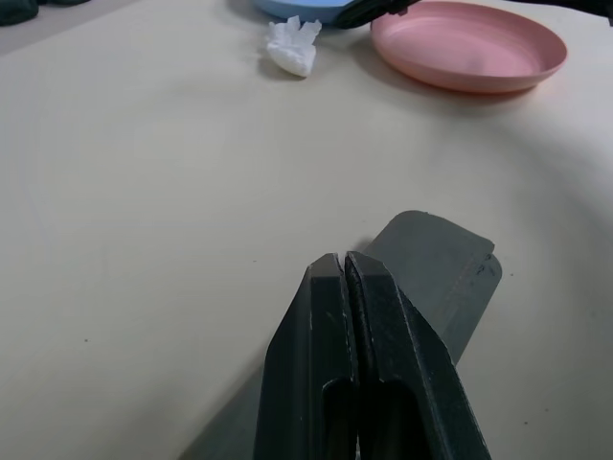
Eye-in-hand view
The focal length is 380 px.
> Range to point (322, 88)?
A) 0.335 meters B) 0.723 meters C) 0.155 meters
A
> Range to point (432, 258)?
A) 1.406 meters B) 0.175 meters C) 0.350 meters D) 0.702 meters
B
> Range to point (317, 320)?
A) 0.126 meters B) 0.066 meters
B
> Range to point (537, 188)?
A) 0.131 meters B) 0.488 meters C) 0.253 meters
C
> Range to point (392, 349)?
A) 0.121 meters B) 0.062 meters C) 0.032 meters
B
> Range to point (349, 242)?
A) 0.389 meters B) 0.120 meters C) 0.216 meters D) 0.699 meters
C
